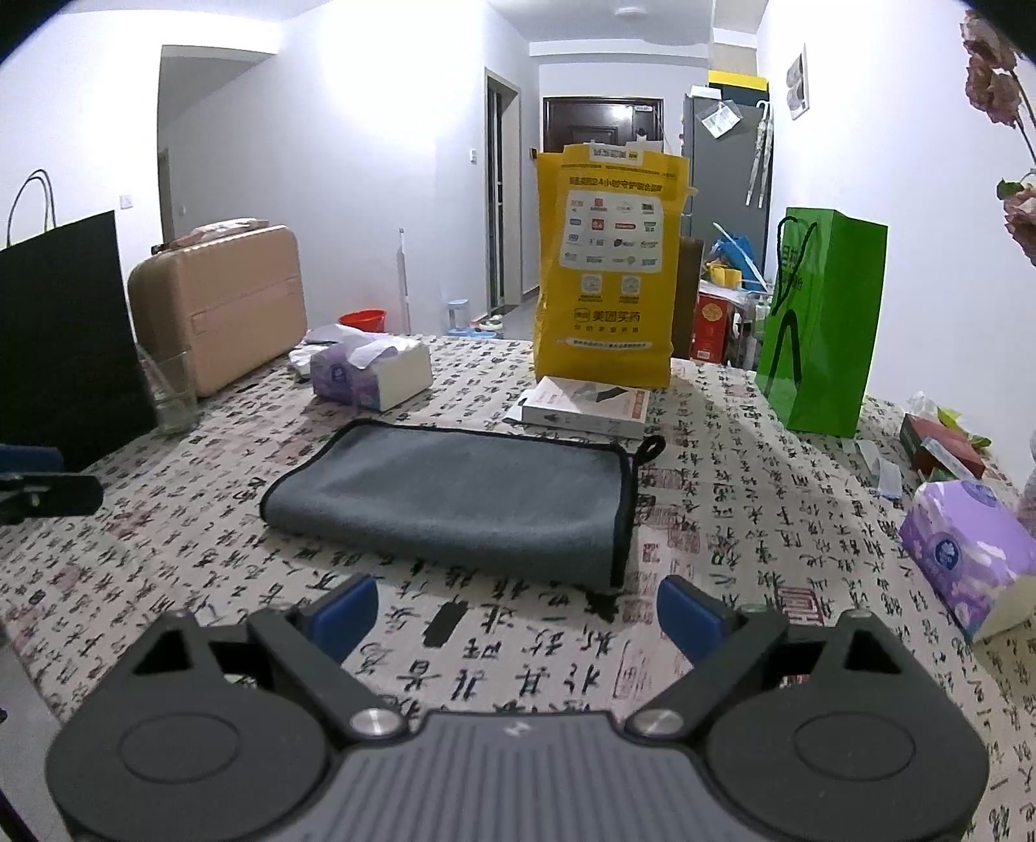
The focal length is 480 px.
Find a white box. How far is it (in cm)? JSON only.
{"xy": [586, 405], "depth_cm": 50.7}
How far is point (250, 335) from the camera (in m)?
0.66
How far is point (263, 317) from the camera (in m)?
0.68
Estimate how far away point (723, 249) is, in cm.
226.9
